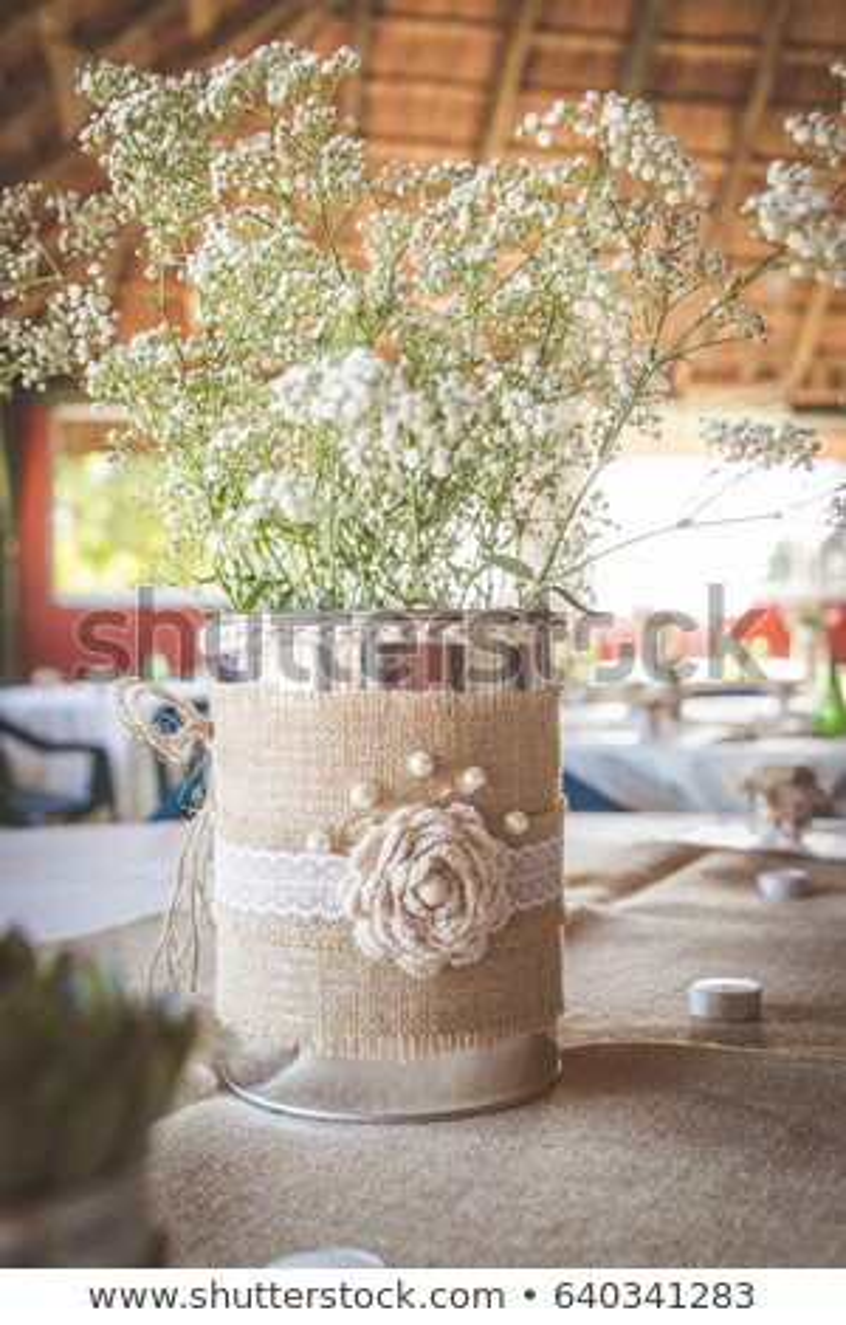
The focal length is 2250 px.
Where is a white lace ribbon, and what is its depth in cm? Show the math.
Position in the image: (334, 878)
Opposite edges: (215, 883), (559, 875)
Size in pixels = √((559 - 215)² + (883 - 875)²) = 344 px
True size ≈ 14.5 cm
Distance = focal length × true size / size in pixels = 2250 × 14.5 / 344 = 94.8 cm
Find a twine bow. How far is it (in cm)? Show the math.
Position in the image: (201, 821)
Opposite edges: (162, 686), (195, 988)
Size in pixels = √((195 - 162)² + (988 - 686)²) = 304 px
True size ≈ 14.3 cm
Distance = focal length × true size / size in pixels = 2250 × 14.3 / 304 = 105.8 cm
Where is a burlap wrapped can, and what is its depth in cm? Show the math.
Position in the image: (387, 861)
Opposite edges: (376, 618), (393, 1114)
Size in pixels = √((393 - 376)² + (1114 - 618)²) = 496 px
True size ≈ 20.8 cm
Distance = focal length × true size / size in pixels = 2250 × 20.8 / 496 = 94.4 cm
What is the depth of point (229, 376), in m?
1.02
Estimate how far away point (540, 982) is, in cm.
97.2
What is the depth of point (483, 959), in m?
0.95
